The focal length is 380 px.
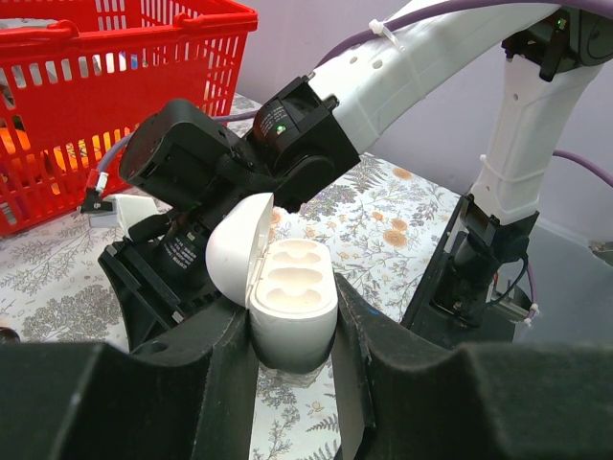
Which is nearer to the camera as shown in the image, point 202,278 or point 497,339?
point 202,278

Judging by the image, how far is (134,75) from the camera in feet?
1.506

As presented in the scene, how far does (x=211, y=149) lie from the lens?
0.265m

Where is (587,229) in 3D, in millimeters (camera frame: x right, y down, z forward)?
(561, -8, 722)

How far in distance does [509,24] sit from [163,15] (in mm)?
606

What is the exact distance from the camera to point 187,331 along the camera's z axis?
0.280 ft

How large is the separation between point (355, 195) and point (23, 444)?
0.669 m

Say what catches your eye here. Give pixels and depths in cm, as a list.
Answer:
- white charging case (287,287): 10.6 cm

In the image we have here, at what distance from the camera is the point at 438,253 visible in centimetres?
60.5

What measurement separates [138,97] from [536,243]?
2.300 ft

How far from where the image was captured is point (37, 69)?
37.3 cm

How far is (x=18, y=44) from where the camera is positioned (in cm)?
33.9

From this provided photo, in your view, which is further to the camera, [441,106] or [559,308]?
[441,106]

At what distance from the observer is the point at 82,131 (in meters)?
0.451

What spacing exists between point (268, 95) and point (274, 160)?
69.9cm

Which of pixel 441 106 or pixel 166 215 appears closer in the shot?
pixel 166 215

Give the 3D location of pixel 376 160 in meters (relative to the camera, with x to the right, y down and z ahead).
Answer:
(0.166, -0.155, 0.799)

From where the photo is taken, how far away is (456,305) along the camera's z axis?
0.512 meters
